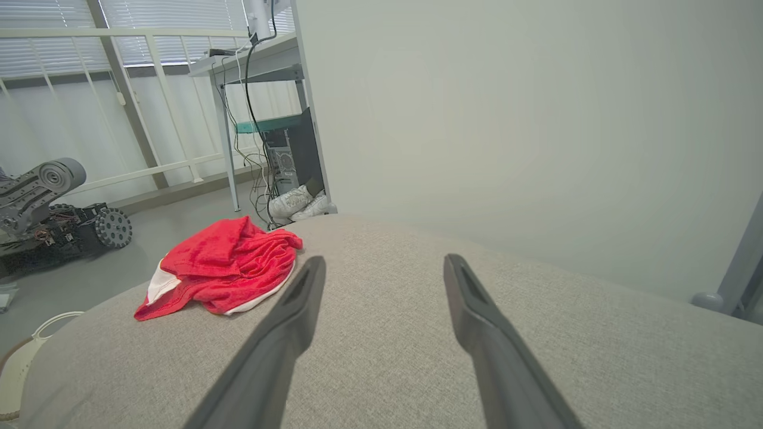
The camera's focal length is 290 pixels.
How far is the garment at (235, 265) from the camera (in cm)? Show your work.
Actual size ≈ 17.7 cm
Opposite edges: (156, 270), (294, 262)
Size in pixels = √((294 - 156)² + (270 - 262)²) = 138 px
Depth = focal length × actual size / size in pixels = 290 × 17.7 / 138 = 37.2 cm
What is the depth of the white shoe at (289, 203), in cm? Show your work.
Actual size ≈ 19.3 cm
Opposite edges: (270, 214), (309, 193)
Size in pixels = √((309 - 270)² + (214 - 193)²) = 44 px
Depth = focal length × actual size / size in pixels = 290 × 19.3 / 44 = 127.2 cm
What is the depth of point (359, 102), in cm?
77.1
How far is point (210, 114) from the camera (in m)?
2.077
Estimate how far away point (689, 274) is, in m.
0.458
